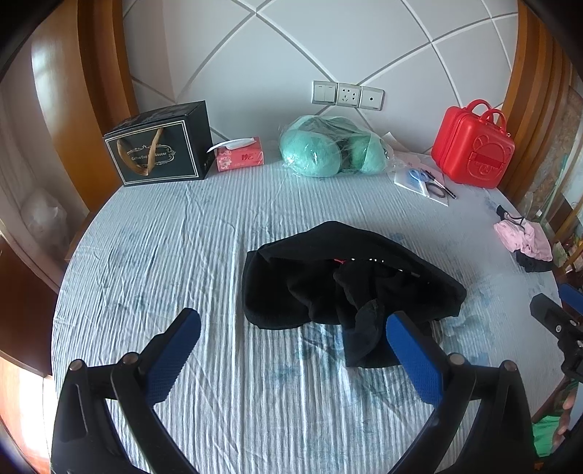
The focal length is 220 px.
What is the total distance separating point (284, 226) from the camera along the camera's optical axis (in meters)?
0.41

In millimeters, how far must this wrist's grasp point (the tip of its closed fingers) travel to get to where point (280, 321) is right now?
170

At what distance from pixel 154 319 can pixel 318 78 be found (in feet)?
2.47

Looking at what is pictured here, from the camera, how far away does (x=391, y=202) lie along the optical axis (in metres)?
0.46

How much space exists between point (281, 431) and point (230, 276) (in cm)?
24.1

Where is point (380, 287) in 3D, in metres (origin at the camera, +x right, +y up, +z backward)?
(0.120, -0.054, -0.279)

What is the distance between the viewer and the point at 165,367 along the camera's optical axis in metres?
0.07

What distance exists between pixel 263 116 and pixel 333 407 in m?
0.78

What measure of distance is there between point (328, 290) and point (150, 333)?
0.28 meters

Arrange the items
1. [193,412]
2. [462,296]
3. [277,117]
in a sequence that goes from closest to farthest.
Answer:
[193,412], [462,296], [277,117]

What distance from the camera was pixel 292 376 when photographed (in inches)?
10.05

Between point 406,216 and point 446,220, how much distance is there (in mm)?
119

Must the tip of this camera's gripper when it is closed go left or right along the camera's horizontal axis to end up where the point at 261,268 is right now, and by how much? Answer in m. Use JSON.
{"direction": "left", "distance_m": 0.039}

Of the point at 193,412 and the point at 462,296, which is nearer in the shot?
the point at 193,412

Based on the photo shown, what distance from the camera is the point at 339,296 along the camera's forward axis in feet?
0.95

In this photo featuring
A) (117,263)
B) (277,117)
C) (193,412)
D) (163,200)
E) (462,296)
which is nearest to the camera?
(193,412)

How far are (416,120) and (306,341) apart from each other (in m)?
0.84

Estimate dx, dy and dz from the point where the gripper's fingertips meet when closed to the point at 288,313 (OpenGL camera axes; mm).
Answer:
(-3, -53, -159)

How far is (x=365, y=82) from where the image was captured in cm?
55.9

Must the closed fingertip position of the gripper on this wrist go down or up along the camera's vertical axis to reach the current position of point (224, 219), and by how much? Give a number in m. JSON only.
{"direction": "up", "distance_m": 0.087}

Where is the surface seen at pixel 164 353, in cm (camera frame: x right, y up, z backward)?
(-5.0, -4.3, -7.2)

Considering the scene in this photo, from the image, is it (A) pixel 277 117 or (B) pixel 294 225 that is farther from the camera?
(A) pixel 277 117

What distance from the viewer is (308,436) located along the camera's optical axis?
0.668 ft

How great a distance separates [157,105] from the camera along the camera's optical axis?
0.56 m

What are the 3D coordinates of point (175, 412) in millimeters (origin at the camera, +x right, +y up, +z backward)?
(-153, -220, -209)

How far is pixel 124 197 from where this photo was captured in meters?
0.47
